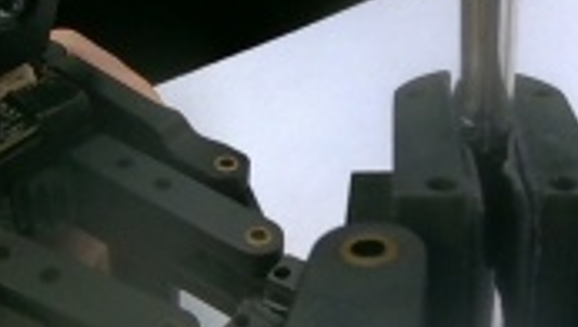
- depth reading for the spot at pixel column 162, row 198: 0.15 m
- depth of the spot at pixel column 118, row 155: 0.16 m
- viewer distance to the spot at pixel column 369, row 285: 0.07 m
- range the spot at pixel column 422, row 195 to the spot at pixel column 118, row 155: 0.10 m
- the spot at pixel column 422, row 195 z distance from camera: 0.08 m
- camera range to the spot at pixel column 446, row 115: 0.09 m
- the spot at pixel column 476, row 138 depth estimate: 0.09 m
